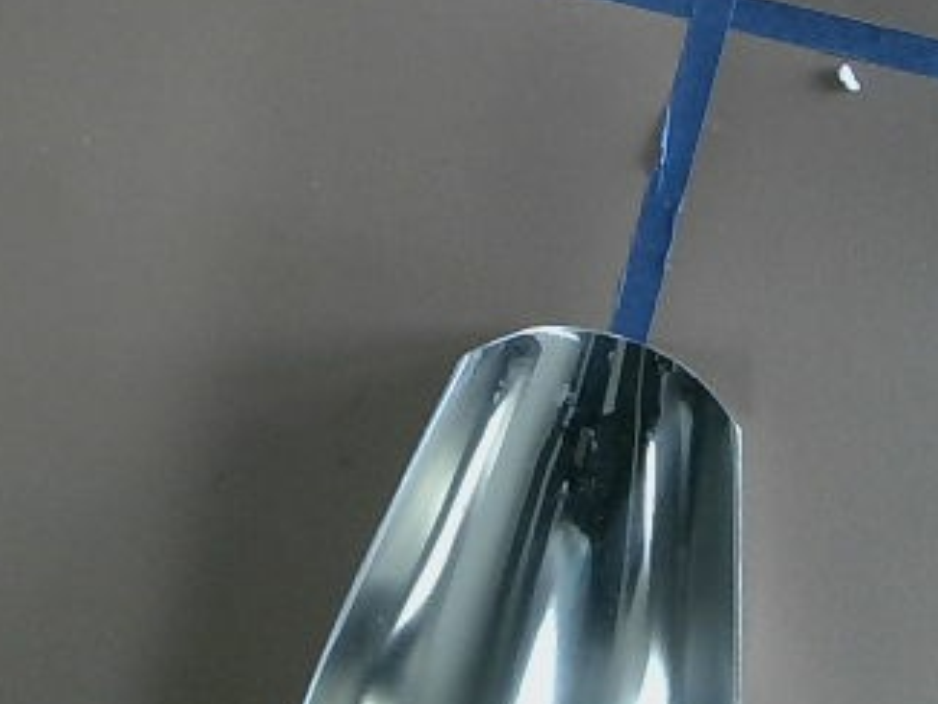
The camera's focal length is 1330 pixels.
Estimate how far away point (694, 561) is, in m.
0.32
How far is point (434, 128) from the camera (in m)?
0.35
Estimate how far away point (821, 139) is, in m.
0.34
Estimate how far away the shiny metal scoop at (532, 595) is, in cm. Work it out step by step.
Real size ≈ 9.2 cm
Opposite edges: (350, 595), (737, 595)
Apparent size = 737 − 350 = 387 px
Distance = focal length × real size / apparent size = 1330 × 9.2 / 387 = 31.6 cm
